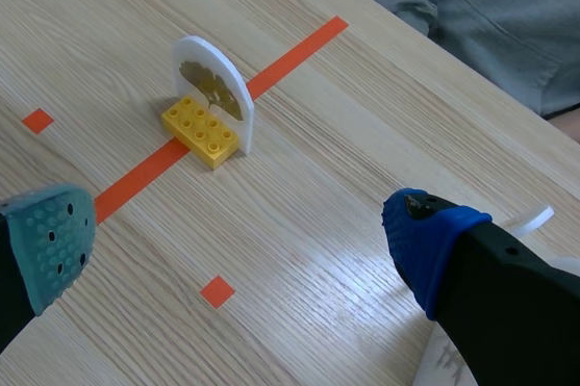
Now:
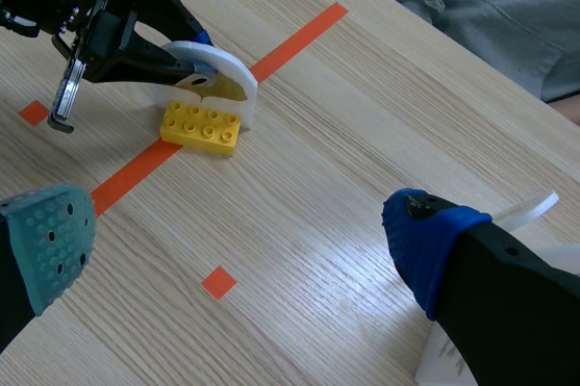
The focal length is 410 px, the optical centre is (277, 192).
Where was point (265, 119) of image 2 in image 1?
[265, 130]
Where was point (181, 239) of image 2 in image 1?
[181, 248]
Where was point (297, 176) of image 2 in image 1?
[296, 187]
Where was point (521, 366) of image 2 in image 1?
on the gripper
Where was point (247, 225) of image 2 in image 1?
[246, 235]
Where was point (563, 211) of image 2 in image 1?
[559, 224]
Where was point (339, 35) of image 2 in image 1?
[340, 49]
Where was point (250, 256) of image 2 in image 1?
[249, 266]
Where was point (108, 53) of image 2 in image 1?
moved
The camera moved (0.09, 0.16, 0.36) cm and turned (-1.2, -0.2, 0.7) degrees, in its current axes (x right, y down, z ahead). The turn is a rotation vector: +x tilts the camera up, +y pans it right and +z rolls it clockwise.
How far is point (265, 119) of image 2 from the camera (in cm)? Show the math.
In image 1: (265, 130)
Lens distortion: small
Without the rotation = (265, 130) rotated by (1.2, 0.2, -0.7) degrees = (266, 121)
Shift in y = 121 − 119 = 2 px, too small to triangulate
Depth by eye ≈ 39.4 cm
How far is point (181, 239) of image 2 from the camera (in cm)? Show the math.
In image 1: (181, 248)
Lens distortion: small
Without the rotation = (181, 248) rotated by (1.2, 0.2, -0.7) degrees = (183, 240)
Shift in x = 183 − 181 = 2 px, too small to triangulate
Depth by eye ≈ 32.9 cm
